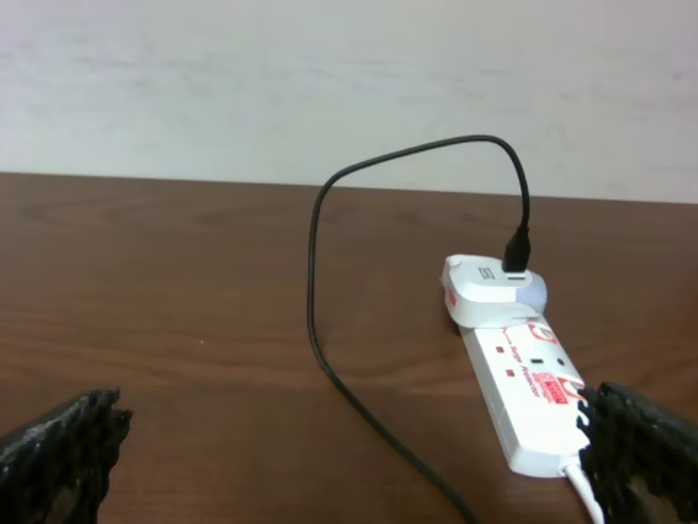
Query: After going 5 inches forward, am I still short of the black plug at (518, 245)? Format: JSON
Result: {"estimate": true}
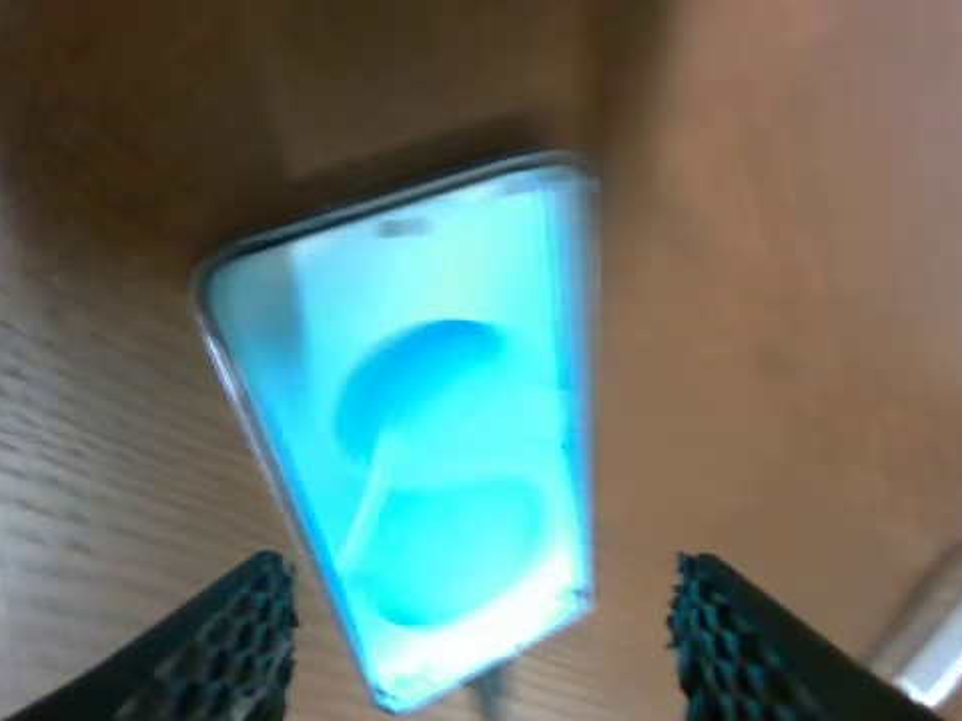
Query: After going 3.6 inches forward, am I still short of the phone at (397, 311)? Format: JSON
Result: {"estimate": false}
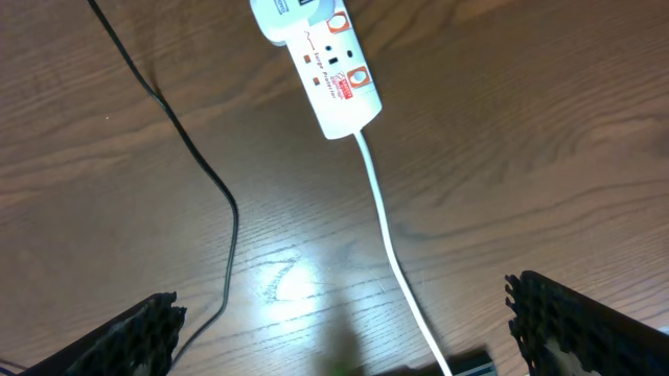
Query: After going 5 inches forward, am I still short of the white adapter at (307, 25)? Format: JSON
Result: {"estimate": true}
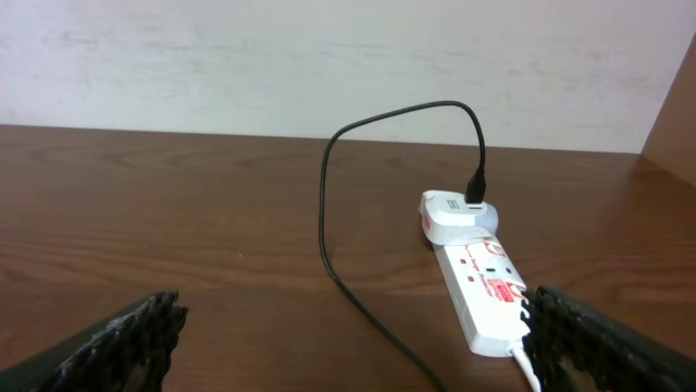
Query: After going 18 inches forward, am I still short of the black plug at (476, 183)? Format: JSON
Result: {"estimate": false}
